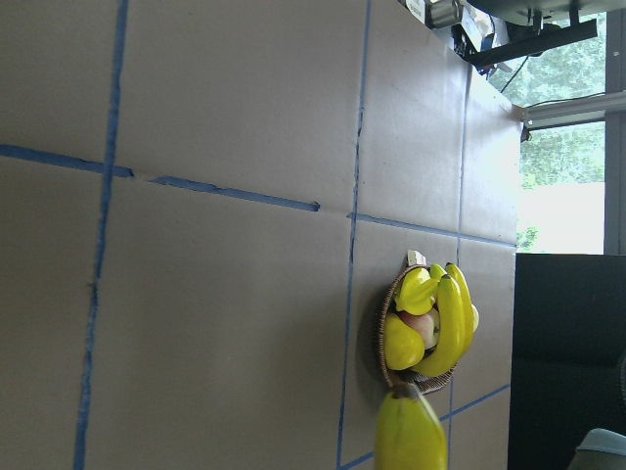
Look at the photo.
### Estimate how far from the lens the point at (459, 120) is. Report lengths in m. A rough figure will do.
About 1.02 metres from the camera.

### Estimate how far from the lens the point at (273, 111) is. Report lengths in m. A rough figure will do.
About 0.59 metres from the camera.

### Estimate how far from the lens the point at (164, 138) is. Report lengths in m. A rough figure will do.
About 0.47 metres from the camera.

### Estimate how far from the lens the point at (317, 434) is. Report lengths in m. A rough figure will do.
About 0.66 metres from the camera.

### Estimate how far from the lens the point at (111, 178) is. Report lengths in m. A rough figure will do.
About 0.43 metres from the camera.

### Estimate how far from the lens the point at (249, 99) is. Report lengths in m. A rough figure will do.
About 0.56 metres from the camera.

